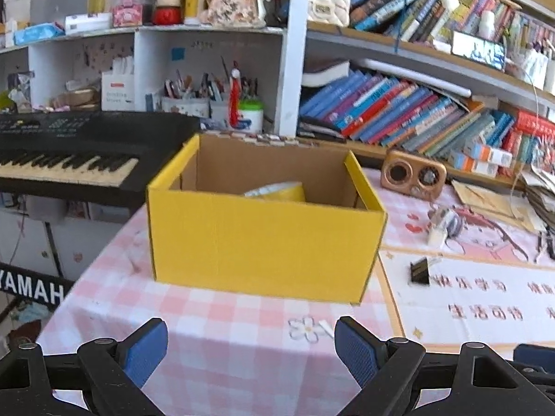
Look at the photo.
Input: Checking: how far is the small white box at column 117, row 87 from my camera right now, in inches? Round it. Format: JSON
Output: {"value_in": 35}
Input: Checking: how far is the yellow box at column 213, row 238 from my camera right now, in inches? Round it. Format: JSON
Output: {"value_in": 14}
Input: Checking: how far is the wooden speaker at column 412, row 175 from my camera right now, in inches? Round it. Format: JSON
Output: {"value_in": 26}
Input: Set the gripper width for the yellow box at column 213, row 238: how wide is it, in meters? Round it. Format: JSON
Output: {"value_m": 0.24}
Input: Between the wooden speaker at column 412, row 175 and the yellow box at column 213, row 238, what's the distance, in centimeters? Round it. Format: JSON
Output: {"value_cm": 50}
